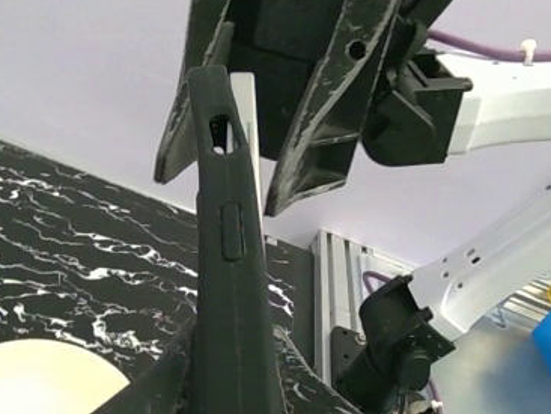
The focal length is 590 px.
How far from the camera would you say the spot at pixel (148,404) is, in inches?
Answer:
3.4
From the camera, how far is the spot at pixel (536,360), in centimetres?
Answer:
85.7
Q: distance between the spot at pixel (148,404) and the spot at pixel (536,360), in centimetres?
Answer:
88.9
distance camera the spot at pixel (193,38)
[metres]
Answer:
0.255
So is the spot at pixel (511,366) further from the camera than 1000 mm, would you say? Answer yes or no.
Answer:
No.
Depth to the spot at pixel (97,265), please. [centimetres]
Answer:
64.2
